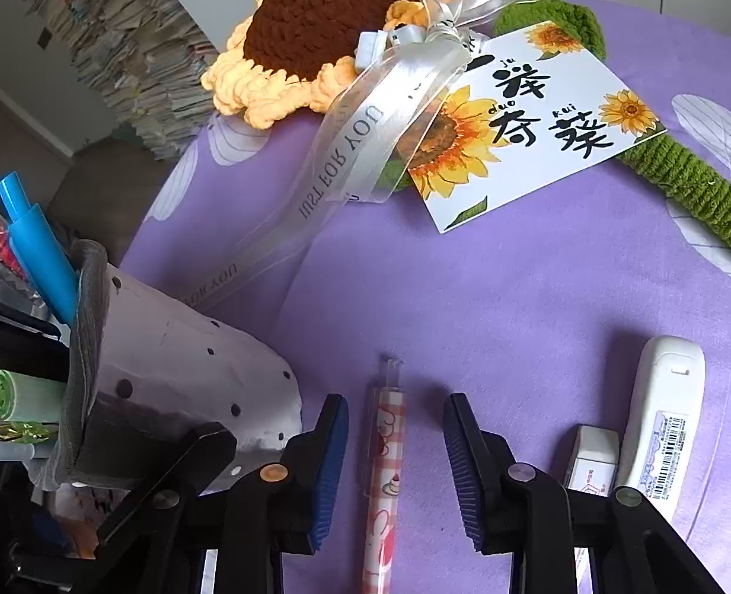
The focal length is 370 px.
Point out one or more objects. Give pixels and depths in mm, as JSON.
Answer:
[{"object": "patterned pen", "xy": [382, 521], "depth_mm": 111}, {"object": "eraser", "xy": [589, 462], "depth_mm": 91}]

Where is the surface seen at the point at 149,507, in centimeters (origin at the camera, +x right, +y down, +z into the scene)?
(-5.1, 4.8, 6.3)

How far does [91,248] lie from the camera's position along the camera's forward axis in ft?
0.26

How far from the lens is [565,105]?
12.0 centimetres

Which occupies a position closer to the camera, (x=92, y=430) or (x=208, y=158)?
(x=92, y=430)

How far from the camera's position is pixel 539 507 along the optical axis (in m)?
0.06

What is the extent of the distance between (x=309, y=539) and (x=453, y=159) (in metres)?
0.14

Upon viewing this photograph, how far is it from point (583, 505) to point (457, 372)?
0.07 m

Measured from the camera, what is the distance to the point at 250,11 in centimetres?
46.7

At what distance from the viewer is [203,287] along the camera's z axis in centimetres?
19.7

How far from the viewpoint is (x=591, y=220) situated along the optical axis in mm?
129

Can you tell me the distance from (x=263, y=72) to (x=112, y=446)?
22.6cm

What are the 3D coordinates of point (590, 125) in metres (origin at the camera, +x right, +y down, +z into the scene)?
(0.088, -0.070, 0.114)

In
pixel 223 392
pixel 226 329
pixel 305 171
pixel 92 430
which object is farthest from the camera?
pixel 305 171

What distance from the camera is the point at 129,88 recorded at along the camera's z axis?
94.0cm

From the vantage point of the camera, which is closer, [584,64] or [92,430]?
[92,430]

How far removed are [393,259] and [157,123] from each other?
1.42 m

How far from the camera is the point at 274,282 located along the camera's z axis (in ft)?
0.58
